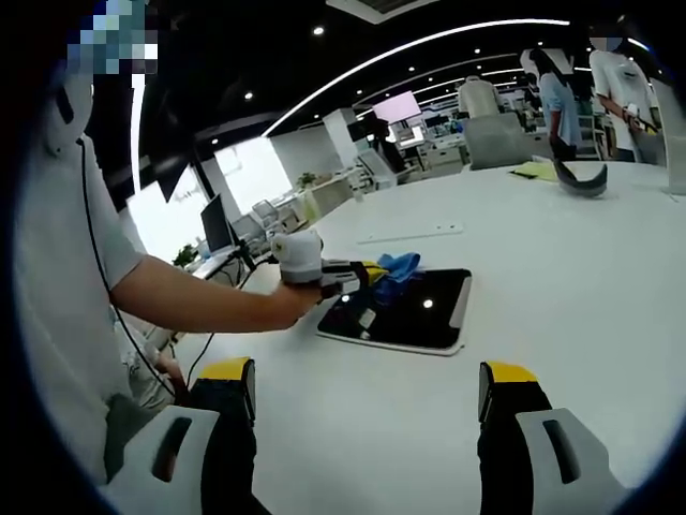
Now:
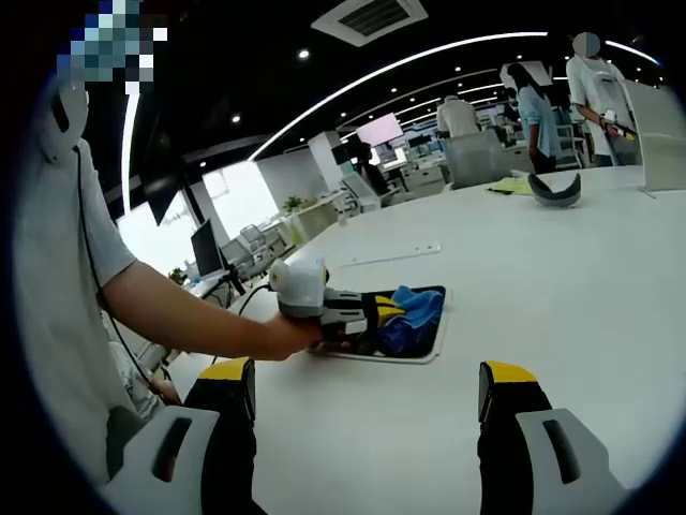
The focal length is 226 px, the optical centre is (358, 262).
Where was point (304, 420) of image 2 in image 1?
[312, 410]
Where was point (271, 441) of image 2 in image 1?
[275, 432]
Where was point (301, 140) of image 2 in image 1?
[316, 116]
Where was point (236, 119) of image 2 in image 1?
[249, 96]
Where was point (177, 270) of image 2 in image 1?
[188, 247]
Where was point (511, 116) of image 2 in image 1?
[532, 101]
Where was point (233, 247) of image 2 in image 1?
[244, 222]
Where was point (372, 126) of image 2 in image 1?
[389, 103]
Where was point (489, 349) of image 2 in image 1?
[515, 343]
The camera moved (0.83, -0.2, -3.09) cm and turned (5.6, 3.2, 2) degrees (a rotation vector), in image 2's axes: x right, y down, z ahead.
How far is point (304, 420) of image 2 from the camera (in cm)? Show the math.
Match in image 1: (312, 410)
Lens distortion: too large to triangulate
Depth by eye ≈ 23.4 cm
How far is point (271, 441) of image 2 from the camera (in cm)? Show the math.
Match in image 1: (275, 432)
Lens distortion: too large to triangulate
Depth by eye ≈ 20.9 cm
